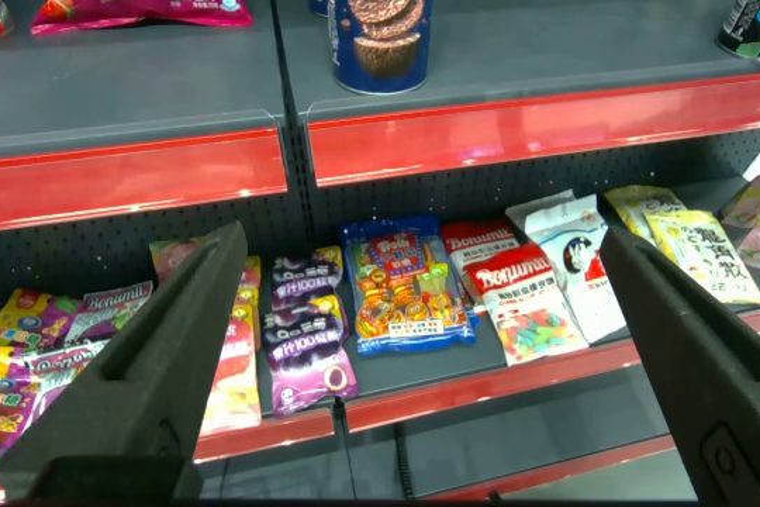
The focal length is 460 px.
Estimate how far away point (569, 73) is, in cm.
32.1
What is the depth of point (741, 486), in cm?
8.0
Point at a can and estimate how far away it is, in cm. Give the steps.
Pixel: (379, 27)
Endpoints: (332, 47), (428, 47)
Apparent span = 428 - 332 = 96 px
Actual span ≈ 6.0 cm
Depth = focal length · actual span / apparent span = 460 · 6.0 / 96 = 28.8 cm
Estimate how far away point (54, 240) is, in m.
0.709
